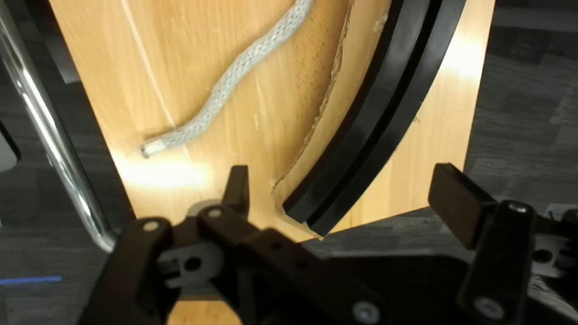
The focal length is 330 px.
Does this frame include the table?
Yes

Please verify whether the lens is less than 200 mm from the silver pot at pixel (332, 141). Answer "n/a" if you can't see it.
n/a

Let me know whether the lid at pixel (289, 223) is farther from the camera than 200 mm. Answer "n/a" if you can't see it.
n/a

